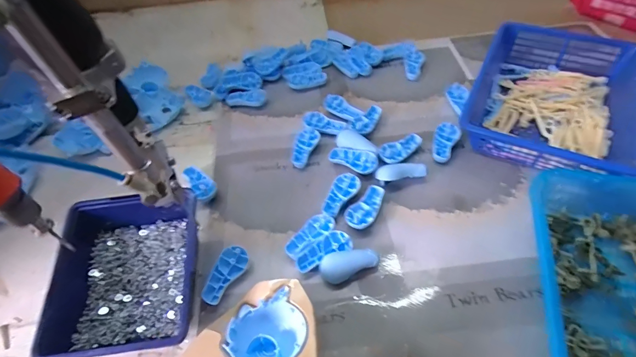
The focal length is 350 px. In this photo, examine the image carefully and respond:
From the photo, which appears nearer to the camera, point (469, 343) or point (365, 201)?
point (469, 343)

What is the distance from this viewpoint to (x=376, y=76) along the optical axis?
62.7cm

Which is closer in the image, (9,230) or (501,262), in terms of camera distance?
(501,262)

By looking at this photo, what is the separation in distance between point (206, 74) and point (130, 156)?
0.48m

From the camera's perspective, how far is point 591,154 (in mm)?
472

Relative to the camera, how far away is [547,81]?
56.0 centimetres

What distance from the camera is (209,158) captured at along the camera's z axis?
536 mm

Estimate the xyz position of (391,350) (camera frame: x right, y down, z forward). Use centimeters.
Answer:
(7.5, 17.4, 35.7)

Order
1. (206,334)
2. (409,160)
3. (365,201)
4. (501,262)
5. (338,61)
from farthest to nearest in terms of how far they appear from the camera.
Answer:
1. (338,61)
2. (409,160)
3. (365,201)
4. (501,262)
5. (206,334)

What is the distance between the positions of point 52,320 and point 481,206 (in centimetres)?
49.4

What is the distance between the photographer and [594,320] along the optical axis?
0.35 meters

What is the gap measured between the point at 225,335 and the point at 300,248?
127 millimetres

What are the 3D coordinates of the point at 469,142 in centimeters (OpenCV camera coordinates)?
(21.8, -5.2, 50.9)

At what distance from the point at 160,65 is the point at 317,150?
0.32 m

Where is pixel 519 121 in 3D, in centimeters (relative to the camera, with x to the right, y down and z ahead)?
(30.6, -8.6, 53.4)

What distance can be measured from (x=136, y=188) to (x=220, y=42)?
2.004 ft

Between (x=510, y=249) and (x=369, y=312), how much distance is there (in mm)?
179

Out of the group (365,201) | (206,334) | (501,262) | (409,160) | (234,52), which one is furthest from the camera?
(234,52)

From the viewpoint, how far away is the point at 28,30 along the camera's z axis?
5.57 inches

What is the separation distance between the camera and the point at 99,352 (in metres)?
0.33

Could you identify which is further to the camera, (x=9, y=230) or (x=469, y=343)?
(x=9, y=230)

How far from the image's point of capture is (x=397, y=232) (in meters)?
0.44

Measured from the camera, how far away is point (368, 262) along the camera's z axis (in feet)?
1.32
